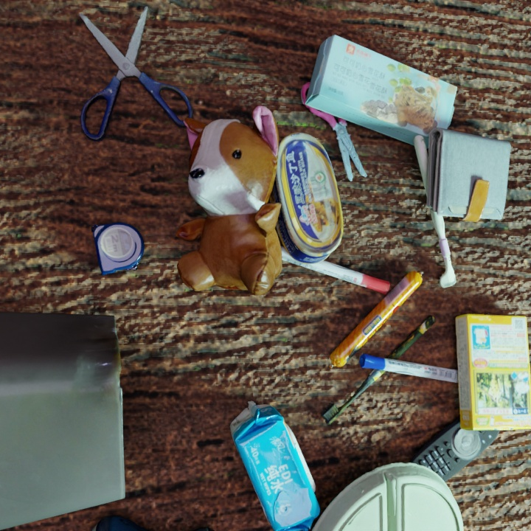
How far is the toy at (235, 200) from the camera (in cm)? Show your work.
Edge pixels: (259, 105), (263, 294)
Actual size parallel to the image plane ≈ 20.5 cm
Size in pixels = √((263 - 259)² + (294 - 105)²) = 189 px
Focal length ≈ 680 px
Depth = focal length × actual size / size in pixels = 680 × 20.5 / 189 = 73.8 cm
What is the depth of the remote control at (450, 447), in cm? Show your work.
Edge pixels: (440, 476), (497, 430)
Actual size parallel to the image plane ≈ 9.0 cm
Size in pixels = √((497 - 440)² + (476 - 430)²) = 73 px
Depth = focal length × actual size / size in pixels = 680 × 9.0 / 73 = 83.8 cm
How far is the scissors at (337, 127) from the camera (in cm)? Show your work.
Edge pixels: (307, 82), (363, 177)
Actual size parallel to the image plane ≈ 13.5 cm
Size in pixels = √((363 - 307)² + (177 - 82)²) = 110 px
Depth = focal length × actual size / size in pixels = 680 × 13.5 / 110 = 83.5 cm
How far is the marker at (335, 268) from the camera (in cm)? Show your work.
Edge pixels: (281, 254), (389, 289)
Actual size parallel to the image plane ≈ 13.7 cm
Size in pixels = √((389 - 281)² + (289 - 254)²) = 114 px
Depth = focal length × actual size / size in pixels = 680 × 13.7 / 114 = 81.7 cm
